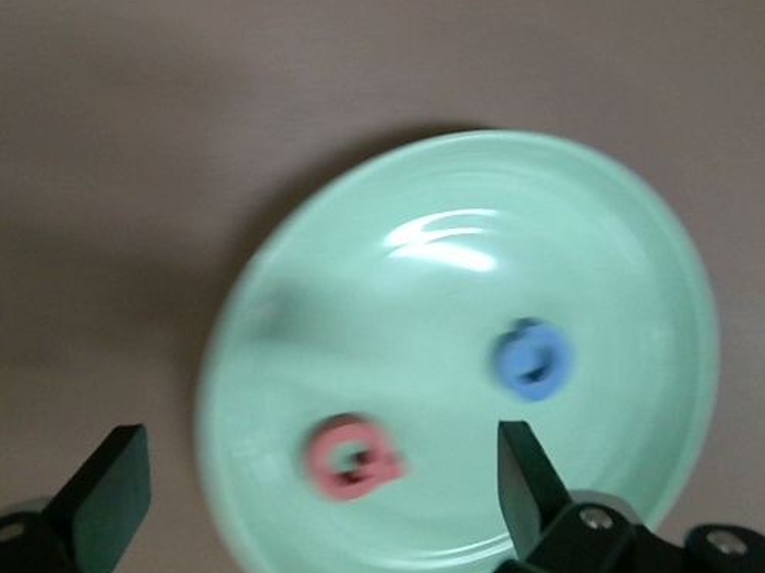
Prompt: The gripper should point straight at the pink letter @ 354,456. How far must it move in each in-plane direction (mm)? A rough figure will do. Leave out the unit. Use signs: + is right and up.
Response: [8, -40]

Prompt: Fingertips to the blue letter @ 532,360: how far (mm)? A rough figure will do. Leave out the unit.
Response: 112

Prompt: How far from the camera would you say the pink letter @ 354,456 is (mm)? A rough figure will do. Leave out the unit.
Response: 229

